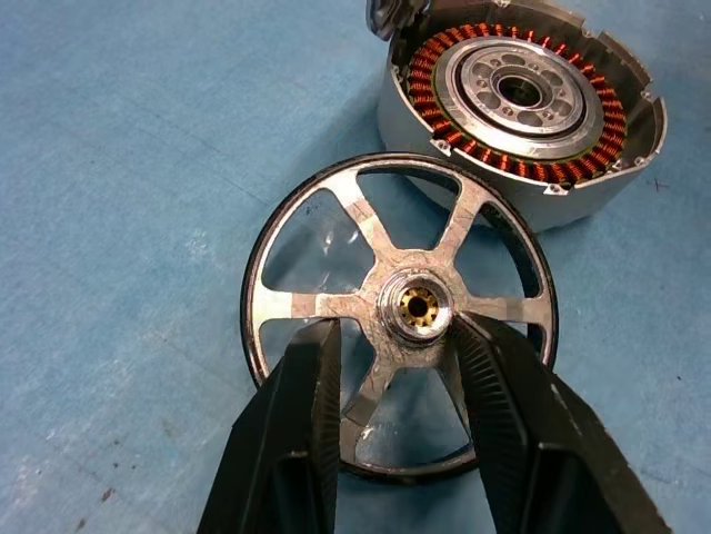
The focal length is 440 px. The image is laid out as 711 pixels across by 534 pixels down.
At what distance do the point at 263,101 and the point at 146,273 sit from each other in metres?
0.080

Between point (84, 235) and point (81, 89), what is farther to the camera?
point (81, 89)

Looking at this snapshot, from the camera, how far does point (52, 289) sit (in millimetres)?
121

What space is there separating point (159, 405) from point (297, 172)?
8.5 cm

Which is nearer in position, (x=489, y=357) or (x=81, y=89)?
(x=489, y=357)

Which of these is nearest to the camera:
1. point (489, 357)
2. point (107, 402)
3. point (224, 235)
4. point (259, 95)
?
point (489, 357)

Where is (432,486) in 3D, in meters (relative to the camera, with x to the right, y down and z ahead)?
(0.020, 0.057, 0.115)

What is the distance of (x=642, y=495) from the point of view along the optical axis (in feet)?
0.177

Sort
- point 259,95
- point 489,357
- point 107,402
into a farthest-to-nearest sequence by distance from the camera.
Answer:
point 259,95 > point 107,402 > point 489,357

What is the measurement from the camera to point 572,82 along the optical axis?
15.3 cm

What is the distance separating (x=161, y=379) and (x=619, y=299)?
14.7cm

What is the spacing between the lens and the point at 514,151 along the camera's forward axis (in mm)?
136

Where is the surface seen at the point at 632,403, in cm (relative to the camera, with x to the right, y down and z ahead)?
(8.4, 4.0, 13.3)

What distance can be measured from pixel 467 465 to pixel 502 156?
9.0 cm

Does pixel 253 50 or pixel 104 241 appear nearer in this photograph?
pixel 104 241

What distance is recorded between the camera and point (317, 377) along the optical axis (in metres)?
0.072

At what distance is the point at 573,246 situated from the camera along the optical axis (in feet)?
0.511

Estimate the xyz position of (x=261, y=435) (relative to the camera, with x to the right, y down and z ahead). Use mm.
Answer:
(-14, 24, 63)

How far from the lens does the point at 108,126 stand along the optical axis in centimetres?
14.9

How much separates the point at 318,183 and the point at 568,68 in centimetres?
11.3

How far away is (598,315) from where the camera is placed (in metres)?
0.145

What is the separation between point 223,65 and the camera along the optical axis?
0.559 feet

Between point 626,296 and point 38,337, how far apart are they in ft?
0.596
